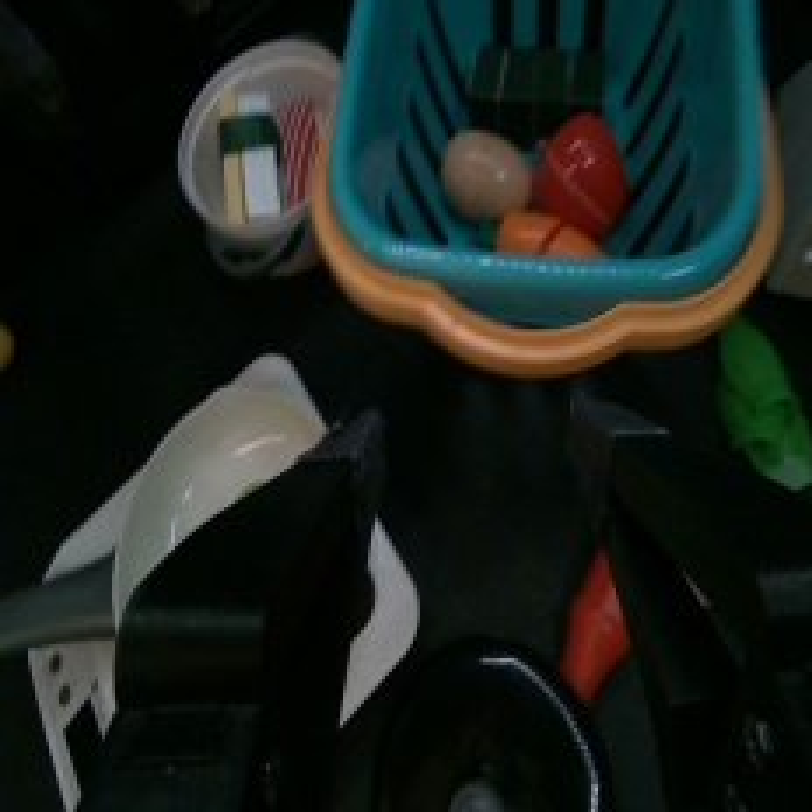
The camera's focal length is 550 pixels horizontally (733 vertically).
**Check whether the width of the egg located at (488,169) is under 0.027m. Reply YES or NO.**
NO

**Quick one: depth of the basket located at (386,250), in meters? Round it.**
approx. 0.20m

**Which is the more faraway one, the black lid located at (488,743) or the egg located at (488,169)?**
the egg

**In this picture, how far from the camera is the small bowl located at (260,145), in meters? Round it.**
approx. 0.34m

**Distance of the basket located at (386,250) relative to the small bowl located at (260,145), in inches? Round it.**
approx. 7in

